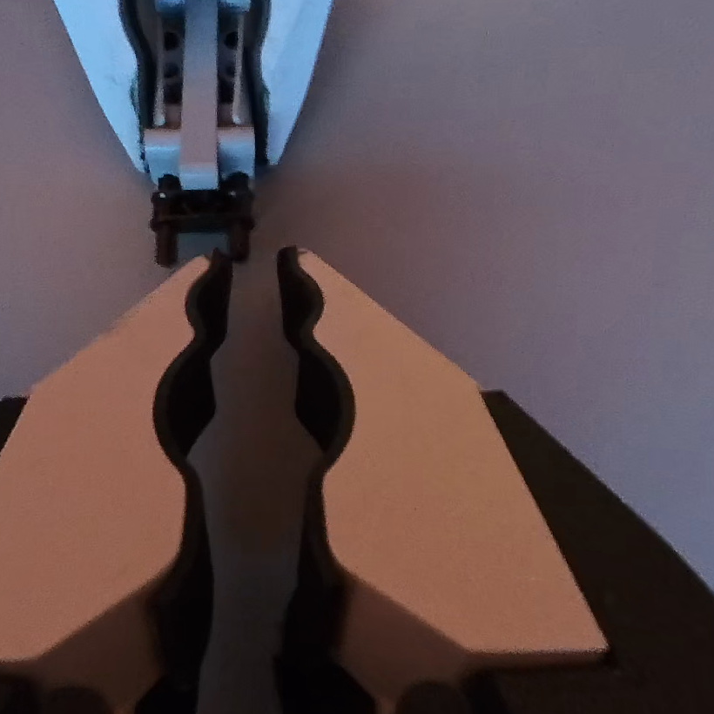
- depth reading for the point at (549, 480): 8.7cm
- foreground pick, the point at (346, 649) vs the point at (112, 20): The point at (346, 649)
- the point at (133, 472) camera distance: 8.1cm
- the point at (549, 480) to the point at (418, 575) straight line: 2.2cm
